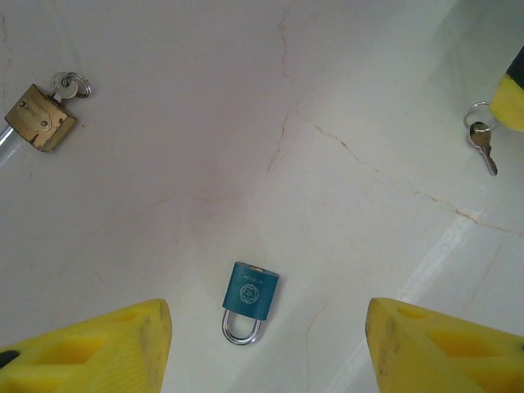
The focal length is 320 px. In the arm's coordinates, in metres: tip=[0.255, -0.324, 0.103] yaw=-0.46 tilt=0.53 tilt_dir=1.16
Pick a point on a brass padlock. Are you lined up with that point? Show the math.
Brass padlock: at (39, 119)
Going straight down, the gripper lands at: (272, 273)
Error right in the image ~ -0.126 m
Error up in the image ~ 0.085 m
Image right, in the arm's axes = (cos(yaw), sin(yaw)) = (cos(-0.46), sin(-0.46)) = (0.896, -0.444)
Image up, in the arm's axes = (-sin(yaw), cos(yaw)) = (0.444, 0.896)
Move = error right * image right + error up * image up = -0.126 * (0.896, -0.444) + 0.085 * (0.444, 0.896) = (-0.075, 0.132) m
New position = tip + move = (0.255, -0.324) + (-0.075, 0.132) = (0.180, -0.192) m
Distance to move = sqrt((-0.075)**2 + 0.132**2) = 0.152 m
Lined up (within 0.02 m)? 0.152 >= 0.02, so no
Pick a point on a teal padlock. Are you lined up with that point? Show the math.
Teal padlock: at (250, 296)
Going straight down, the gripper lands at: (272, 273)
Error right in the image ~ -0.012 m
Error up in the image ~ -0.012 m
Image right, in the arm's axes = (cos(yaw), sin(yaw)) = (cos(-0.46), sin(-0.46)) = (0.896, -0.444)
Image up, in the arm's axes = (-sin(yaw), cos(yaw)) = (0.444, 0.896)
Move = error right * image right + error up * image up = -0.012 * (0.896, -0.444) + (-0.012) * (0.444, 0.896) = (-0.016, -0.005) m
New position = tip + move = (0.255, -0.324) + (-0.016, -0.005) = (0.239, -0.329) m
Distance to move = sqrt((-0.016)**2 + (-0.005)**2) = 0.017 m
Lined up (within 0.02 m)? 0.017 < 0.02, so yes
